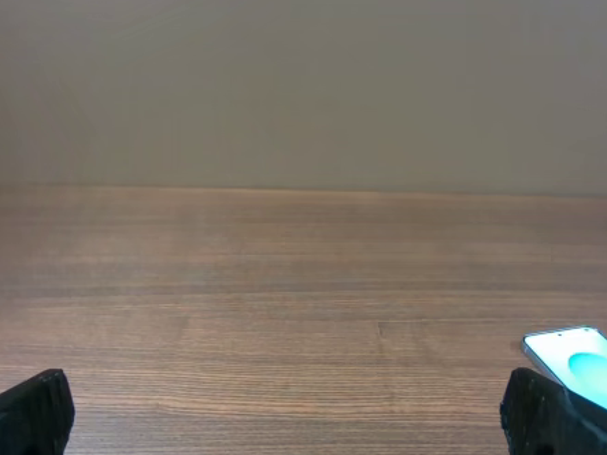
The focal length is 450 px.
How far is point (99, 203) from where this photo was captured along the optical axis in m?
0.57

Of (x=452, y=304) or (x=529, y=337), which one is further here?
(x=452, y=304)

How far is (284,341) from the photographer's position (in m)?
0.36

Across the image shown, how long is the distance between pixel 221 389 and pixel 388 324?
0.15m

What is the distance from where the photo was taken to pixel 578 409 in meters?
0.07

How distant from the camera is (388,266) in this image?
461 mm

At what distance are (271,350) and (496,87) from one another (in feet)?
1.45

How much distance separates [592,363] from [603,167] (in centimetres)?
39.1

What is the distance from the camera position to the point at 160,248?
0.47 meters

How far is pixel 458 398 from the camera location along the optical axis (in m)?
0.31

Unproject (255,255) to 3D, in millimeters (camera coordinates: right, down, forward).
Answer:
(-51, 30, 471)

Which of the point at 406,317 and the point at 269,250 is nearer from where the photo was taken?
the point at 406,317

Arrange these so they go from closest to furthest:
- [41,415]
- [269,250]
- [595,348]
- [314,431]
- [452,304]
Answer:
[41,415] < [314,431] < [595,348] < [452,304] < [269,250]

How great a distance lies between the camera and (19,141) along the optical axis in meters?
0.59

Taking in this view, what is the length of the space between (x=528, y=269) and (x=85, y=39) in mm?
574

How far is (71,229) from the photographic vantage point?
1.656ft

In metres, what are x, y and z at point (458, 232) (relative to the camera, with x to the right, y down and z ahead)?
(0.183, 0.006, 0.529)

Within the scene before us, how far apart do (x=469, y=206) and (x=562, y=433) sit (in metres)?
0.55

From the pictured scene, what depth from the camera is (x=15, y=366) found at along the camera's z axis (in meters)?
0.32

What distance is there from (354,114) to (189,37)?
22.5 centimetres

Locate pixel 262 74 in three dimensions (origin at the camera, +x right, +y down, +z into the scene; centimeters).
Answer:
(-5.2, -19.1, 55.8)

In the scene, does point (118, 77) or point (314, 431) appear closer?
point (314, 431)

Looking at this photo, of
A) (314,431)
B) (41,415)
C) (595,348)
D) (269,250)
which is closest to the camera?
(41,415)
